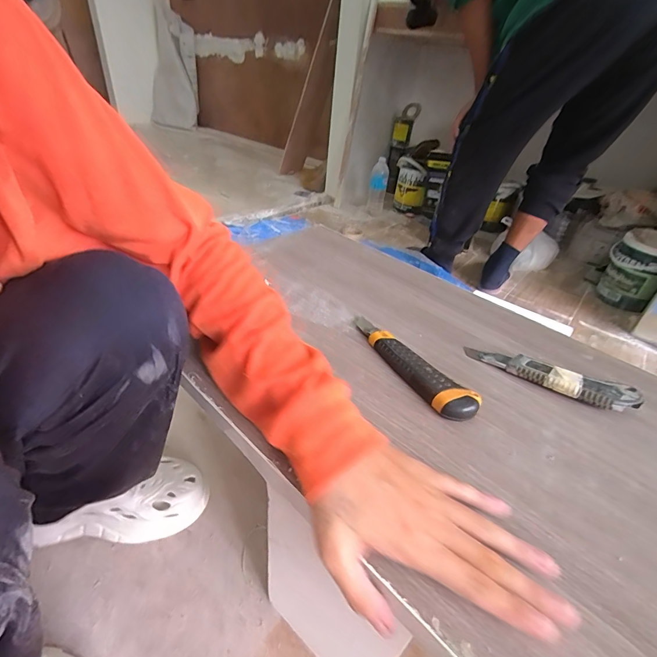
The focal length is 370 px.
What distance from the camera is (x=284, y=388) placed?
0.880 feet

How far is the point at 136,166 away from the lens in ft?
0.907

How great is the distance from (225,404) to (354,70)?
5.830 feet

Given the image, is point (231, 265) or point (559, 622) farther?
point (231, 265)

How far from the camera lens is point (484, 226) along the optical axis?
1.671m

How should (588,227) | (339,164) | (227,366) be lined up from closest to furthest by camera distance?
1. (227,366)
2. (588,227)
3. (339,164)

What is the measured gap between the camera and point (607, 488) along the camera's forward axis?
29.5 cm

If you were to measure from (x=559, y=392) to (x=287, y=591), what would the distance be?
0.353 meters

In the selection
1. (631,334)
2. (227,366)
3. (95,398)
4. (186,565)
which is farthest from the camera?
(631,334)

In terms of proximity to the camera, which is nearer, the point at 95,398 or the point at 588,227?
the point at 95,398

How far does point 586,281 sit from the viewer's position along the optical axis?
1389 millimetres

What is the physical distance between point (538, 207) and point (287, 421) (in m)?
1.183

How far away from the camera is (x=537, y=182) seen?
1052mm

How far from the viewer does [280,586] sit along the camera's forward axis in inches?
15.90

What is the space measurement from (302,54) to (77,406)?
2.798 m

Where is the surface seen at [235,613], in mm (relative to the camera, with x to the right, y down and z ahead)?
(-114, 349, 452)

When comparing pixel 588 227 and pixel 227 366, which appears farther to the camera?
pixel 588 227

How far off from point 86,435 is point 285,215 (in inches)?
60.67

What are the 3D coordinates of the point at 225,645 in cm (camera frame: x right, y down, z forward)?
(-11.8, 36.4, 42.5)

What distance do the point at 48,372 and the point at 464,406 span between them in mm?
323

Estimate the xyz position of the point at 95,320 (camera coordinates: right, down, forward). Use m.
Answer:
(-0.150, -0.005, 0.238)

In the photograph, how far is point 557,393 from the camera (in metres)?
0.380

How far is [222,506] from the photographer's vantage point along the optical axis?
1.815 feet
